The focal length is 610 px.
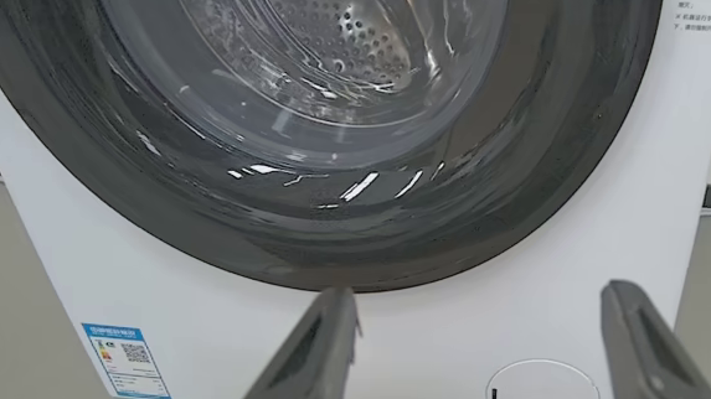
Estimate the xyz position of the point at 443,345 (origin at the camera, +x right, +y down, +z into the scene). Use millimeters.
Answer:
(84, 138, 575)

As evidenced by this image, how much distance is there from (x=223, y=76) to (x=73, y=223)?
0.220 m

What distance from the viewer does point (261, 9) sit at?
0.487 metres

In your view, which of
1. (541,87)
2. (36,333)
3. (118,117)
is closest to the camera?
(541,87)

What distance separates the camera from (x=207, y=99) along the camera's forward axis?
51.7 centimetres

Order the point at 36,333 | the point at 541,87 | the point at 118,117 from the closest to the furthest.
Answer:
the point at 541,87, the point at 118,117, the point at 36,333

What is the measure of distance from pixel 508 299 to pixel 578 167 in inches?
6.19

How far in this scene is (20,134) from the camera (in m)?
0.570

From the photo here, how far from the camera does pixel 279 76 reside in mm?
507

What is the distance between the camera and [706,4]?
34.6 cm

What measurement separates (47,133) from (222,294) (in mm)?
204

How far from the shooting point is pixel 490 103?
1.386ft

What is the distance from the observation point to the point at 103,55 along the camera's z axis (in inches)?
19.75

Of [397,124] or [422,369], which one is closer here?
[397,124]

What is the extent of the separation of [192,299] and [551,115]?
40.0 cm

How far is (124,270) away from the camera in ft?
2.093

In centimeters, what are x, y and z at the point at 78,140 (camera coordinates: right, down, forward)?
(-21.3, -4.6, 52.5)

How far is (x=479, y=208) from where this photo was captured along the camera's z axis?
1.490 ft

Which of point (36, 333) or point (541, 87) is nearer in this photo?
point (541, 87)

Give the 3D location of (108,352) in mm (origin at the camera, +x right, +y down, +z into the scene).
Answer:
(-264, 168, 724)

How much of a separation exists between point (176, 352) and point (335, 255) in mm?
270

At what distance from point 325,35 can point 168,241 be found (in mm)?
223

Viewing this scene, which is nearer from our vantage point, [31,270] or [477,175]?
[477,175]
